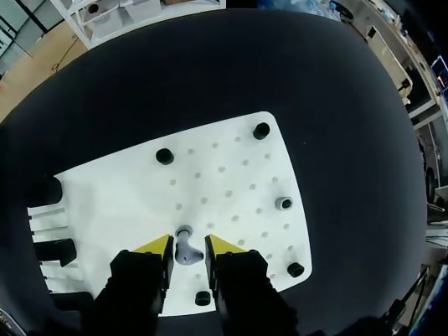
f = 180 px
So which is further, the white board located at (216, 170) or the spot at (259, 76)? spot at (259, 76)
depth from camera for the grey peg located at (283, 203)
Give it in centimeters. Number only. 13.1
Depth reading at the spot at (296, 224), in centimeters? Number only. 13.7
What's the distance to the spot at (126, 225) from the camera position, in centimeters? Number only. 12.4
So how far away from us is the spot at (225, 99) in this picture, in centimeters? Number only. 15.6
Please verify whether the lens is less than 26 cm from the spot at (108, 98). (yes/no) yes
